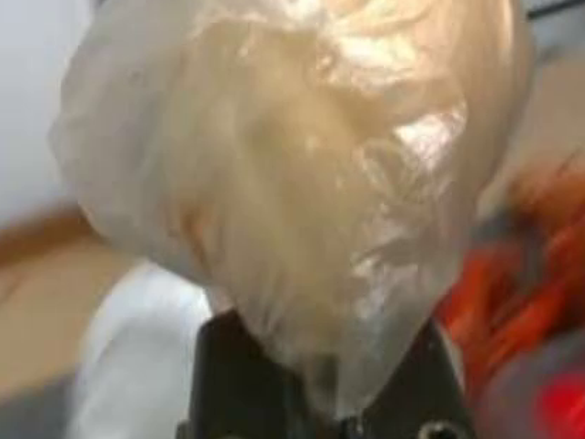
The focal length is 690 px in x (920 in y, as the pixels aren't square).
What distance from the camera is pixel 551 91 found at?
27.63 inches

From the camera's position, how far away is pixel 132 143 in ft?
0.37

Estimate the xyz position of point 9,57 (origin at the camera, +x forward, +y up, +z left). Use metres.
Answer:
(0.562, 0.101, 0.236)

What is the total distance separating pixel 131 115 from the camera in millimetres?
113

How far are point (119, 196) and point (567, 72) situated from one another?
706 millimetres

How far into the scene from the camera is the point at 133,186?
113 mm

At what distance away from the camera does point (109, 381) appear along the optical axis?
0.922ft

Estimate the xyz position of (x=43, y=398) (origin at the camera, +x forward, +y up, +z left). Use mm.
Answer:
(423, -85, 157)

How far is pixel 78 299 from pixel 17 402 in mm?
105

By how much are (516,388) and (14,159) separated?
0.45m

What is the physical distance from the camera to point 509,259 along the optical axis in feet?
1.39

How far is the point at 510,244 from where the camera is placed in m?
0.45

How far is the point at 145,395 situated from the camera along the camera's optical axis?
0.28m

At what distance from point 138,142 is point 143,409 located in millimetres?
186

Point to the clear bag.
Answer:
(292, 82)
